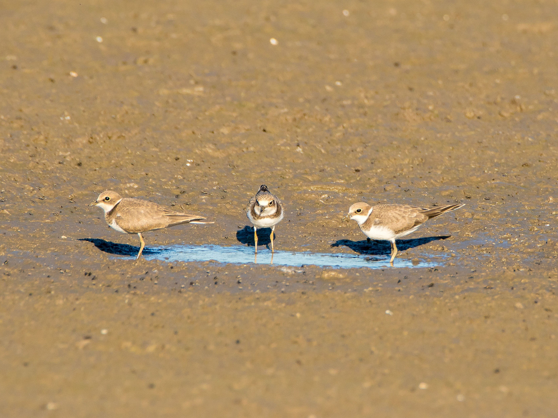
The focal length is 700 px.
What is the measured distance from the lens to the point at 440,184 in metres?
13.5

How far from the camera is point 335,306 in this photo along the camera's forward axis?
26.9 feet

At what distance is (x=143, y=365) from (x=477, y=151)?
999 centimetres

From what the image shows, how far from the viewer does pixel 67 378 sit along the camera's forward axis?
6.35 meters

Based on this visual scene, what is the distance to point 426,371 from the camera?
6613 millimetres

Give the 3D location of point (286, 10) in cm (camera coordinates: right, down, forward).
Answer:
(23, -578, 2038)

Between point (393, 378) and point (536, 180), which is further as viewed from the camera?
point (536, 180)

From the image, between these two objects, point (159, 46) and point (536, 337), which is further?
point (159, 46)

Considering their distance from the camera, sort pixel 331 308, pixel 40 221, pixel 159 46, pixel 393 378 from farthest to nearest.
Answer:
pixel 159 46, pixel 40 221, pixel 331 308, pixel 393 378

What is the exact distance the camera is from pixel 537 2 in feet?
72.1

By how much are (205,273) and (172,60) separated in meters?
9.40

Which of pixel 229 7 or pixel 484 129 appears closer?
pixel 484 129

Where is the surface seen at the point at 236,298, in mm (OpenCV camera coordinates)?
(-513, 1080, 8469)

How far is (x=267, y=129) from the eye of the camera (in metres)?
15.1

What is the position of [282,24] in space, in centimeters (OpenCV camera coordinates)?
(10, -517, 1958)

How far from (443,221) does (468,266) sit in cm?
217

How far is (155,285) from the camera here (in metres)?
8.92

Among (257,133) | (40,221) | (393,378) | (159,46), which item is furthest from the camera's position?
(159,46)

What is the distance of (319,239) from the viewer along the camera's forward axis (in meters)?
11.5

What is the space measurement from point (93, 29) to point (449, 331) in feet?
47.1

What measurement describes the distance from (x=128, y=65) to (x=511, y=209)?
983 centimetres

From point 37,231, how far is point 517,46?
46.7 feet

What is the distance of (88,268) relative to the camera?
31.5ft
